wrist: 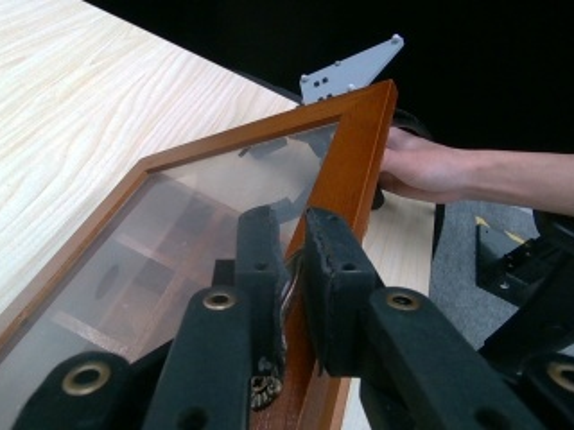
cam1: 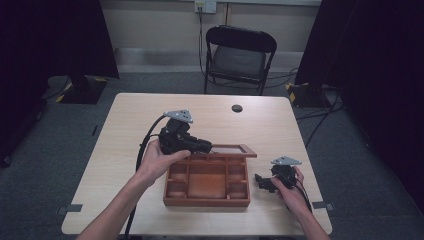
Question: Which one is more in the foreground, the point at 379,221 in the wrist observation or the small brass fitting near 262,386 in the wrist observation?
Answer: small brass fitting near 262,386 in the wrist observation

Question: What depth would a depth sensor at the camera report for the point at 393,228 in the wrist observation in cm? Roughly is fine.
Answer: 44

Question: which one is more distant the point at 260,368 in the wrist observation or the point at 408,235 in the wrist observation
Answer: point at 408,235 in the wrist observation

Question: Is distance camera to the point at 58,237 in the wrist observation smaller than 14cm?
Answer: no

